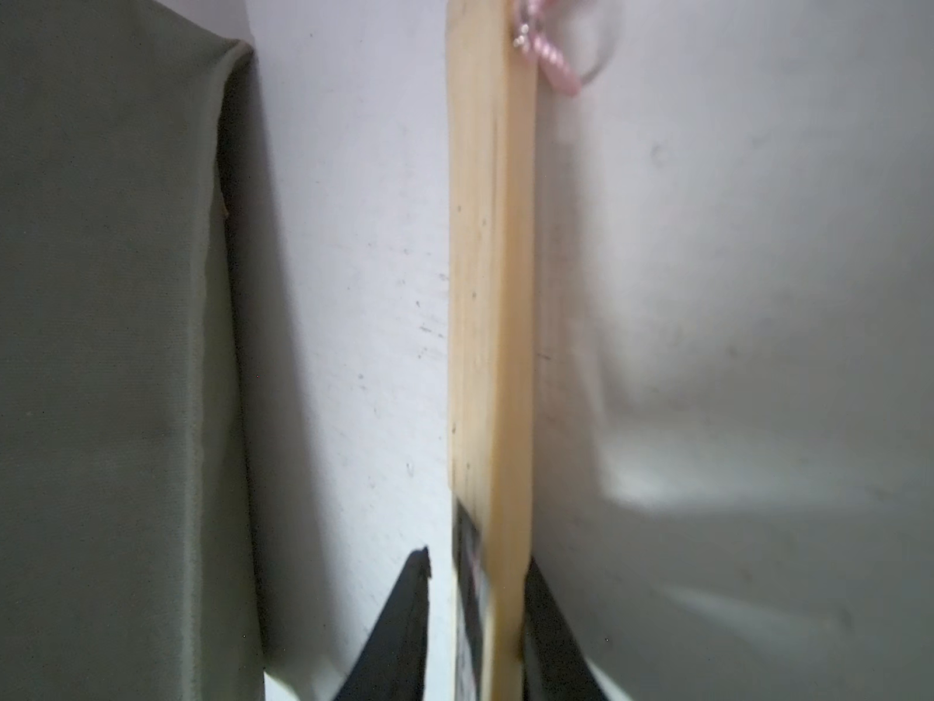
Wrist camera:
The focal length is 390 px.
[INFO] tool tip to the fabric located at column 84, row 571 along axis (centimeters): 1.8
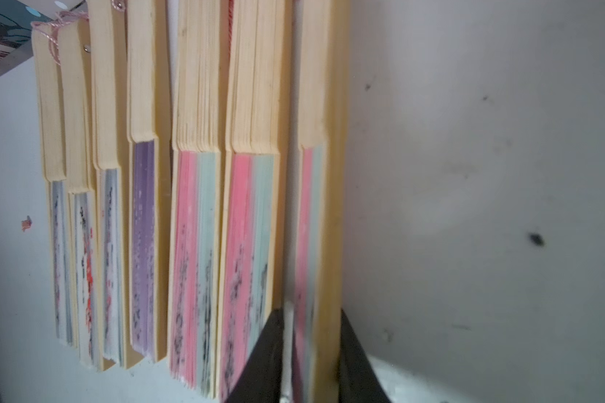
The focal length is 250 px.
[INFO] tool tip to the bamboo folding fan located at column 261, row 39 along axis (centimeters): 4.8
